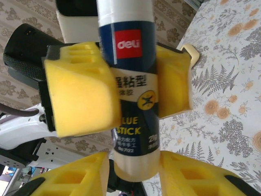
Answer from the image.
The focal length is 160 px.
The glue stick at pixel (x=128, y=82) is located 51 mm from the end effector's fingertips.
